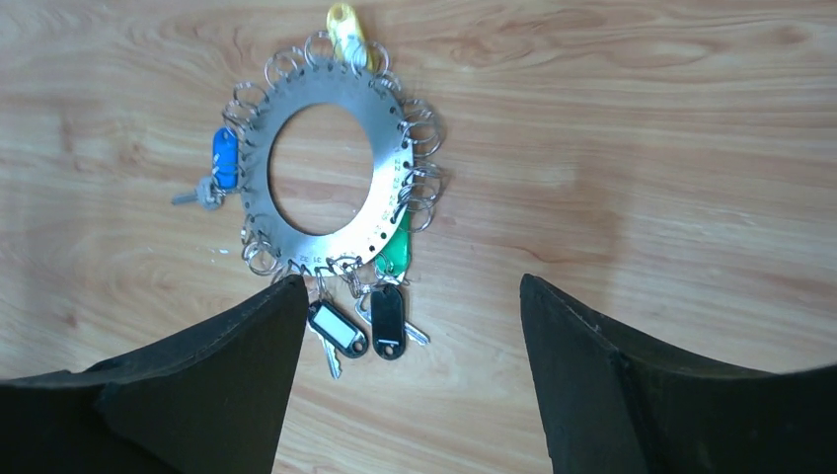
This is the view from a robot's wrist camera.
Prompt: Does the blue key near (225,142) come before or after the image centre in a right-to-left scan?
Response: after

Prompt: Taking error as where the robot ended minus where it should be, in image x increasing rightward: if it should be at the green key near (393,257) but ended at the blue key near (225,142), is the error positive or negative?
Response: negative

